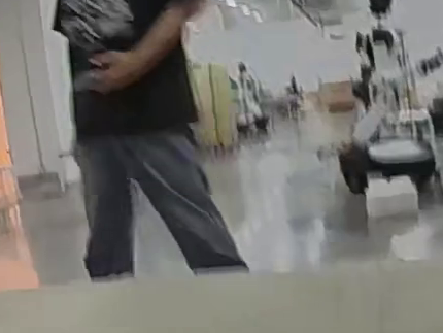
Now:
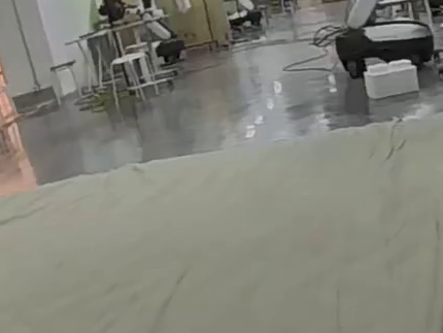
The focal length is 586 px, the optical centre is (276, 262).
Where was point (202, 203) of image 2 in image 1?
[200, 330]
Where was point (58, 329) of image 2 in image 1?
out of view
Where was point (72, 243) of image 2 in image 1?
out of view
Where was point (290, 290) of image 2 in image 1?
out of view
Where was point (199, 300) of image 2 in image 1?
out of view
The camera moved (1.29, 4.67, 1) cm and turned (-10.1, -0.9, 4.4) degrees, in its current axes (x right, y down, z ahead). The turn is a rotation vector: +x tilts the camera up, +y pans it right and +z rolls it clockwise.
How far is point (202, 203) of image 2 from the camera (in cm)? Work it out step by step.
Match in image 1: (200, 330)
Lens distortion: small
Corrected for the turn = (200, 330) rotated by (10.1, 0.9, -4.4) degrees = (211, 232)
Parallax in y = 232 − 203 = 29 px
Pixels from centre = 232 − 262 = -30 px
Depth = (focal length × move down − pixels from centre × move ahead) ÷ parallax = (586 × 4.67 − (-30) × 1) ÷ 29 = (2736.62 − (-30)) ÷ 29 = 2766.62 ÷ 29 = 95.4 cm
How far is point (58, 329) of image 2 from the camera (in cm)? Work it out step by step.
Match in image 1: out of view, so can't triangulate
Estimated depth ≈ 65.9 cm
